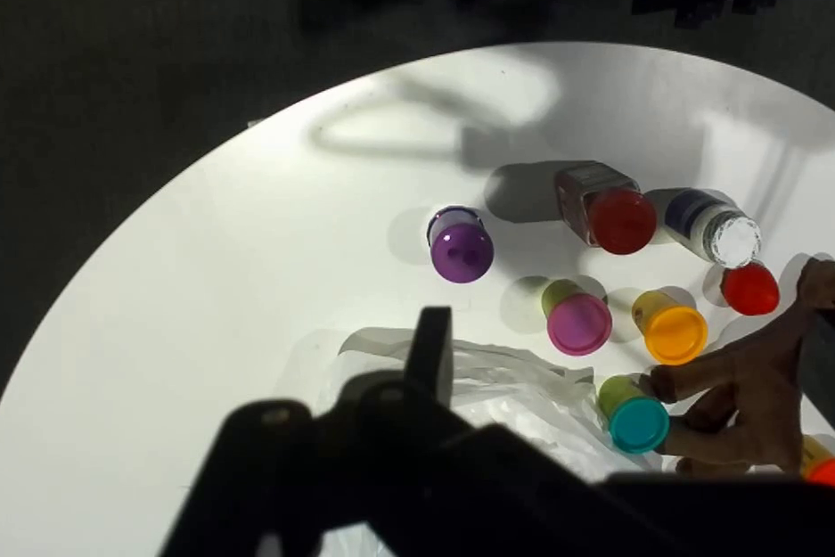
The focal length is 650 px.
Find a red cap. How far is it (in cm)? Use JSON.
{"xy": [620, 212], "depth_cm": 42.3}
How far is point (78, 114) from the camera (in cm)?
126.7
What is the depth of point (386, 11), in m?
1.296
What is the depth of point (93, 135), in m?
1.280
